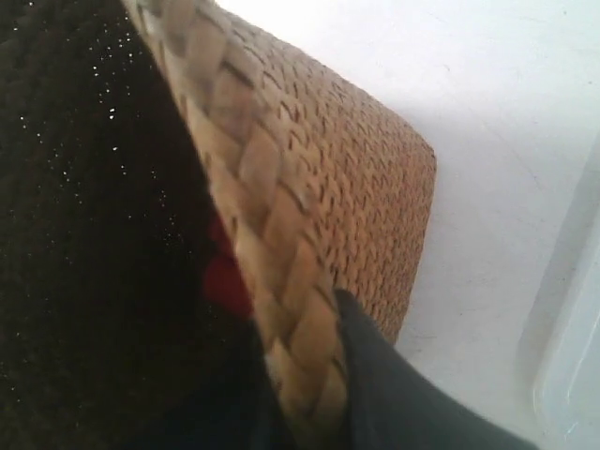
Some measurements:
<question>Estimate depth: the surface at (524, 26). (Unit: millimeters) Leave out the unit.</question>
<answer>255</answer>
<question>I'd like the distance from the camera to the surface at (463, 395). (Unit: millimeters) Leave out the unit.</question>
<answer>263</answer>
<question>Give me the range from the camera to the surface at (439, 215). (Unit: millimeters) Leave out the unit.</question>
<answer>273</answer>
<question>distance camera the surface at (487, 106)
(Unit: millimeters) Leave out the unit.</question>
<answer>262</answer>
